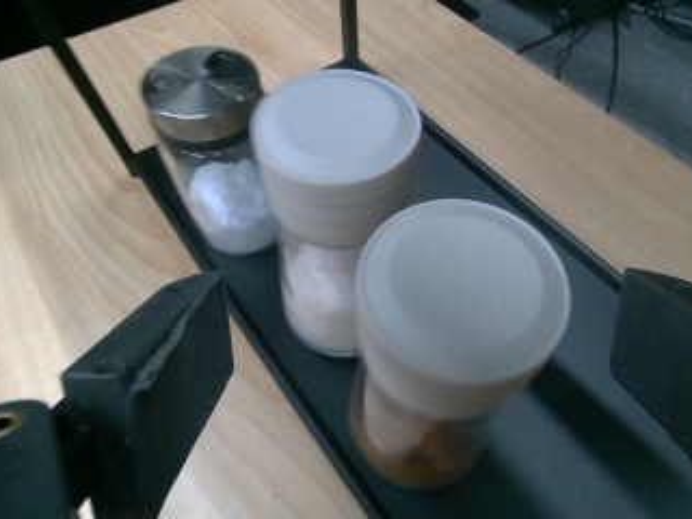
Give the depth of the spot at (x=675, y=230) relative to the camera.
12.1 in.
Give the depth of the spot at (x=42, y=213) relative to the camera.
13.2 in.
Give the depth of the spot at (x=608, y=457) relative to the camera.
8.6 in.
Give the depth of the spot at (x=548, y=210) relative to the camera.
12.6 in.
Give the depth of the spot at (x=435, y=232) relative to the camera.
5.1 in.
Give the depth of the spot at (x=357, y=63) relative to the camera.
15.6 in.
